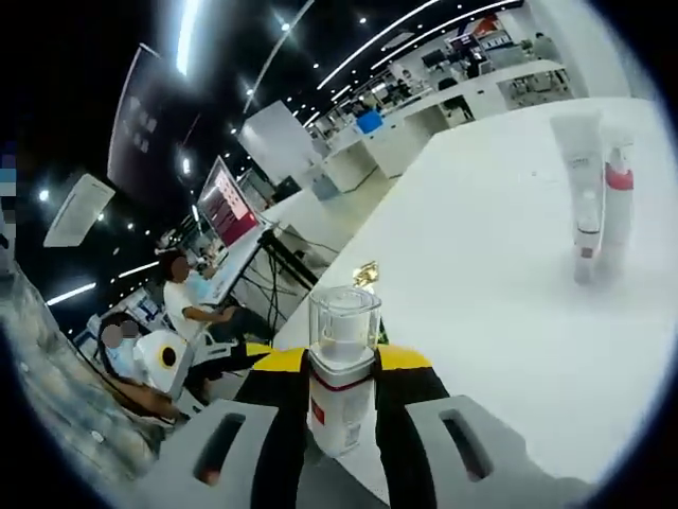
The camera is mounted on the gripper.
> How far is the point at column 480, row 137 to the point at column 429, row 212 in cm? No need to be exact. Say it as you would aloud.
forty-four centimetres
> How far is the point at column 442, row 216 from me, looking through this camera in cm? No need to be exact. Say it as you would aloud.
forty-five centimetres
> Could you estimate how far the point at column 488, row 274 is from the camera in cm? No need to be exact. Say it as you would aloud.
twenty-seven centimetres
> How far away from the viewer does the point at column 480, row 137 sit in cm? No need to be exact. Say it as you would aloud.
sixty centimetres
> In this picture, how far from the camera is the point at column 266, row 189 in cm? No need to be exact. Say it as you would aloud.
five hundred twenty-eight centimetres
